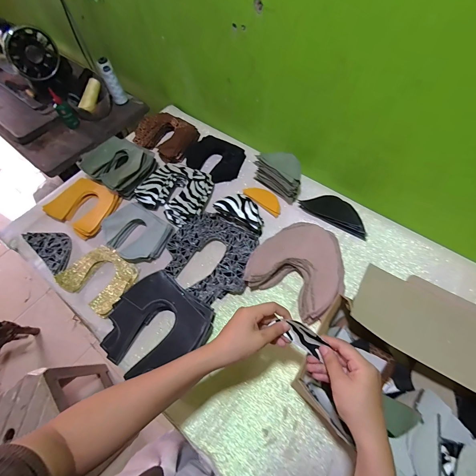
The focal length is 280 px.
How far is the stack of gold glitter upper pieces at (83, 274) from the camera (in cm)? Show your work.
Edges: (57, 274), (107, 316)
Actual size ≈ 14.5 cm
Apparent size = sqrt((107 - 57)^2 + (316 - 274)^2) = 65 px
Distance from the camera = focal length * actual size / apparent size = 280 * 14.5 / 65 = 62.5 cm
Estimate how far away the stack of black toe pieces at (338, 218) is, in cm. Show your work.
Edges: (298, 201), (366, 235)
Actual size ≈ 17.8 cm
Apparent size = sqrt((366 - 298)^2 + (235 - 201)^2) = 76 px
Distance from the camera = focal length * actual size / apparent size = 280 * 17.8 / 76 = 65.6 cm
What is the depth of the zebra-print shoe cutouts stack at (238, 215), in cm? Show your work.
Edges: (213, 203), (262, 229)
Actual size ≈ 13.0 cm
Apparent size = sqrt((262 - 213)^2 + (229 - 203)^2) = 55 px
Distance from the camera = focal length * actual size / apparent size = 280 * 13.0 / 55 = 66.2 cm
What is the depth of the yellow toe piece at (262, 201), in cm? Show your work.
Edges: (245, 188), (279, 214)
Actual size ≈ 10.9 cm
Apparent size = sqrt((279 - 245)^2 + (214 - 188)^2) = 43 px
Distance from the camera = focal length * actual size / apparent size = 280 * 10.9 / 43 = 71.0 cm
